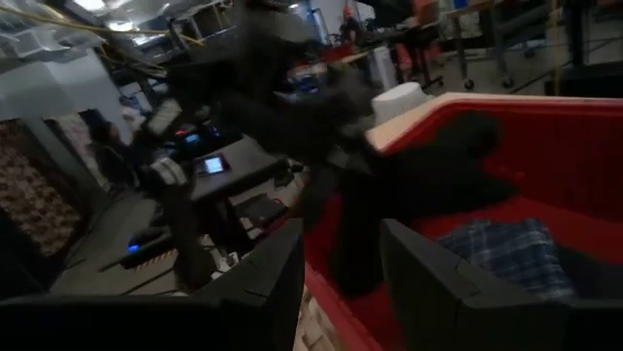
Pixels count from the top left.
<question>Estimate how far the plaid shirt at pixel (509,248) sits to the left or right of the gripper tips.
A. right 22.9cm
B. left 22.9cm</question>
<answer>A. right 22.9cm</answer>
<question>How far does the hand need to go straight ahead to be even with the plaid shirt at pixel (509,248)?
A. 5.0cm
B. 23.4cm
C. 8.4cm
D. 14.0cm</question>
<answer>B. 23.4cm</answer>
